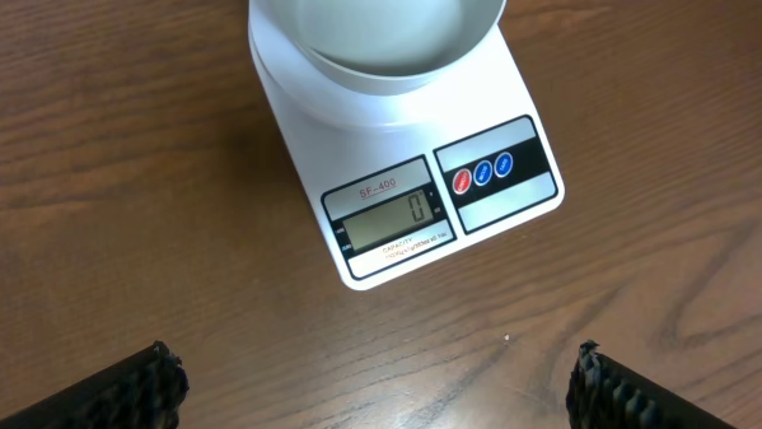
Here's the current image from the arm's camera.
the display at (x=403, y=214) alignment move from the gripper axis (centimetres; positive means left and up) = [-1, -3]
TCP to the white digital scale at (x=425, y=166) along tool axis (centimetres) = 17
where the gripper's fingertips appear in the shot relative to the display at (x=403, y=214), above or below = below
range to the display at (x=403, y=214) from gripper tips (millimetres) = 158
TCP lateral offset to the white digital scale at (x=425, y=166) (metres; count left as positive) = -0.03
